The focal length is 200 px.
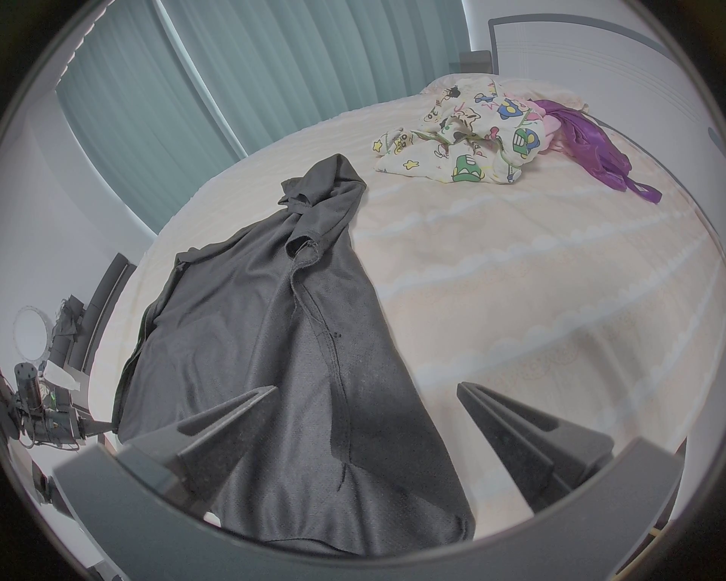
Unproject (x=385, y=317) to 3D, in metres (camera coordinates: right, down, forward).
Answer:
(0.018, 0.021, 0.152)

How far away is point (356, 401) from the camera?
120mm

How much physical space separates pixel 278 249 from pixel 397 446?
8.85 inches

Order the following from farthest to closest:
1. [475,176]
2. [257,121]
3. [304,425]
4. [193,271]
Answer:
[257,121]
[193,271]
[475,176]
[304,425]

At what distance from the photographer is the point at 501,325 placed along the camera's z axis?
0.396ft

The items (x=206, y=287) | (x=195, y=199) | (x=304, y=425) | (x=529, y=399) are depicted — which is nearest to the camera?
(x=529, y=399)

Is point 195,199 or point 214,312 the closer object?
point 214,312

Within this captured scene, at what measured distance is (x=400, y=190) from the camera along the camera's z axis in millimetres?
239

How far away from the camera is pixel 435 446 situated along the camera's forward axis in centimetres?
9.1

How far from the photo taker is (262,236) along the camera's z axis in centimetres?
26.7

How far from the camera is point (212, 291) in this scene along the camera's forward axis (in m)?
0.228

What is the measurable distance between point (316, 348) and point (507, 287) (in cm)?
16.0

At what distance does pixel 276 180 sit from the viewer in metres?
0.420

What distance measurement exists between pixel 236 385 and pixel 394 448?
145 millimetres

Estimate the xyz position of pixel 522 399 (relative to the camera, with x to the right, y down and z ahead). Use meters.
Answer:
(0.100, 0.068, 0.092)

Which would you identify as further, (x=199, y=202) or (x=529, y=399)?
(x=199, y=202)

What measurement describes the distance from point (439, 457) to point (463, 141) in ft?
1.127

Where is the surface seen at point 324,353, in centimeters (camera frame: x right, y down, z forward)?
(-2.9, 4.8, 14.5)

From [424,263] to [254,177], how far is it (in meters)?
0.639

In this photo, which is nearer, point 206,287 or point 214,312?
point 214,312

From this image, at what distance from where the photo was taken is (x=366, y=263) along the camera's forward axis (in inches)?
7.35

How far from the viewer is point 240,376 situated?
15.4 centimetres

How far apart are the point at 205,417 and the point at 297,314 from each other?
0.123 meters
